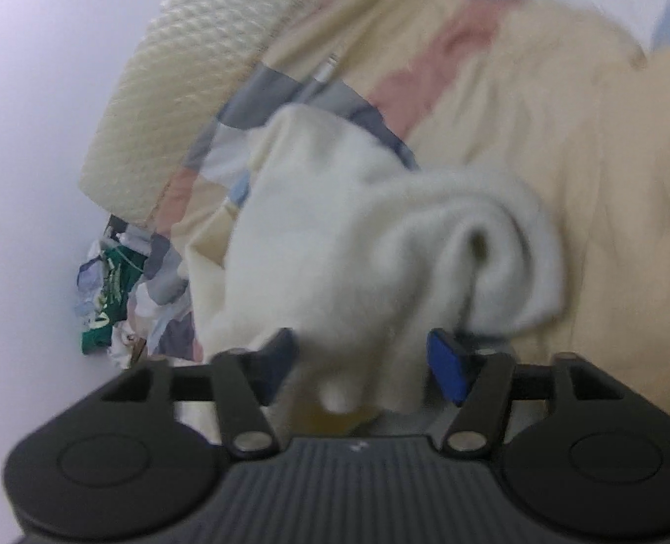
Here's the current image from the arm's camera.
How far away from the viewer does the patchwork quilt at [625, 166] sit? 6.3 inches.
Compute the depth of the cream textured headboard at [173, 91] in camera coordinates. 40.9 inches.
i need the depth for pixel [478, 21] 13.4 inches.
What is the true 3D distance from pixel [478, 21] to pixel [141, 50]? 43.1 inches.
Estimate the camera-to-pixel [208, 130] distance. 31.5 inches.
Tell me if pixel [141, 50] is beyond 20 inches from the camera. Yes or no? Yes.
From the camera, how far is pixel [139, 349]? 51.8 inches.
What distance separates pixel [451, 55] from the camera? 14.5 inches.
